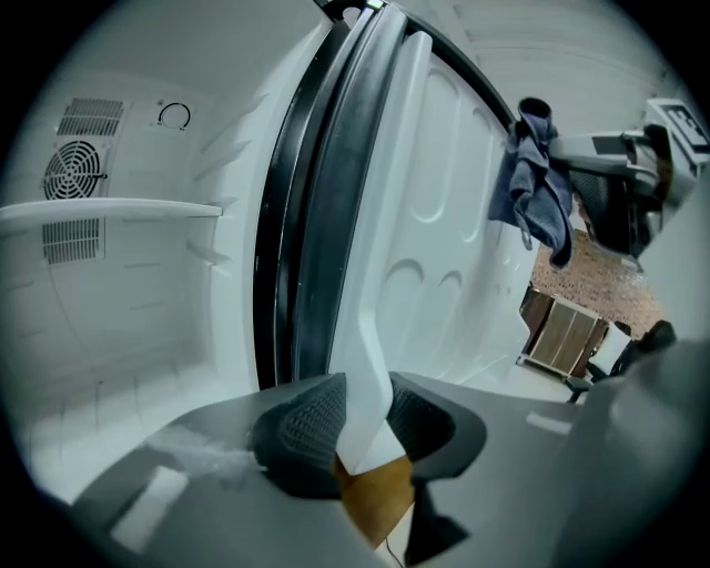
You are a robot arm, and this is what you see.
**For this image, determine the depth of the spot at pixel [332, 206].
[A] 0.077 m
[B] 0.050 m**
[A] 0.077 m

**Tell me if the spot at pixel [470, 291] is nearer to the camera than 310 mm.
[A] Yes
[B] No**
[A] Yes

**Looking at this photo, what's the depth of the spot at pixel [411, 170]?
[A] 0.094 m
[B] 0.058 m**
[A] 0.094 m

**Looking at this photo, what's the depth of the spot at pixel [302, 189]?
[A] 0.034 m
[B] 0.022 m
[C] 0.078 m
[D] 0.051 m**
[C] 0.078 m

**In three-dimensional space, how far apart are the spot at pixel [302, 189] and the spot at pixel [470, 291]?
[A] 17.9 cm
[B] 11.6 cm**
[A] 17.9 cm

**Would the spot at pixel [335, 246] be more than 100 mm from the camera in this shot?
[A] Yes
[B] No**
[B] No

